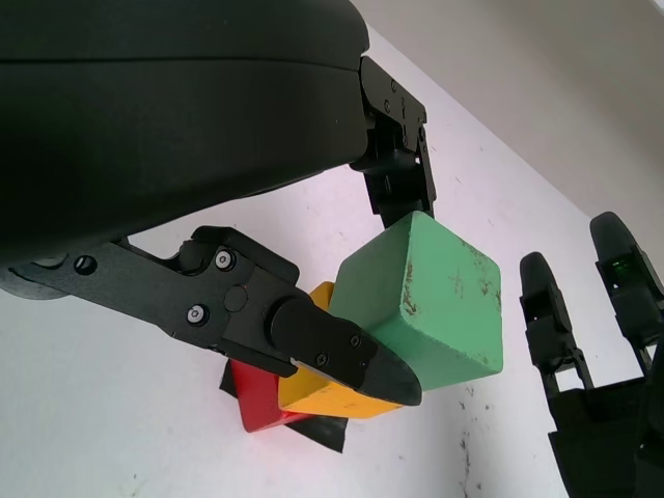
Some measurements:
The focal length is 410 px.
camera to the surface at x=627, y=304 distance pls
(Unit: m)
Approximately 0.208 metres.
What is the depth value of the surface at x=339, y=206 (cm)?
Approximately 34.1 centimetres.
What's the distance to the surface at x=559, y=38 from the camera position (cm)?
Approximately 49.2 centimetres.
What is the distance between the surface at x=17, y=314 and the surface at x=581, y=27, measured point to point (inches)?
Approximately 23.9 inches.
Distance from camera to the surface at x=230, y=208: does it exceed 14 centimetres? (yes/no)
Yes.
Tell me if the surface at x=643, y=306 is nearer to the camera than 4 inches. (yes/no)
No.
